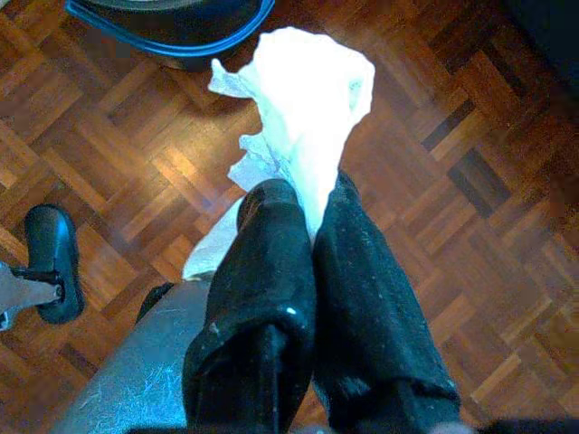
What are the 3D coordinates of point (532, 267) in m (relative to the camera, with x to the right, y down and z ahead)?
(0.490, 0.108, 0.711)

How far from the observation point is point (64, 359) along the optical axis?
64.8cm

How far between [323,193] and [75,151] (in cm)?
66.1

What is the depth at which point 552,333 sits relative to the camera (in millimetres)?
730

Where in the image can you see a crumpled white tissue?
(303, 100)

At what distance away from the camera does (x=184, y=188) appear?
24.85 inches

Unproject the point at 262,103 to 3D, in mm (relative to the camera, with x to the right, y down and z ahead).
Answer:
(-5, -24, 80)

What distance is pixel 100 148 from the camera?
0.617 m

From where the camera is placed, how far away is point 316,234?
0.214 ft

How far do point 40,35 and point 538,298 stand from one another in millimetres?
1029

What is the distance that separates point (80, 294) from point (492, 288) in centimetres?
77.3

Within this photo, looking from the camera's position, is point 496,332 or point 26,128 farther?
point 496,332

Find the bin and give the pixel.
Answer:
(173, 22)

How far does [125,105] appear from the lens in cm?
60.9

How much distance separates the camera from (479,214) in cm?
69.2

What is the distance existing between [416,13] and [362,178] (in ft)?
0.998

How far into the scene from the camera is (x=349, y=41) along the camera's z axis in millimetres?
629

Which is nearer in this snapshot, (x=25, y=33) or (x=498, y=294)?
(x=25, y=33)
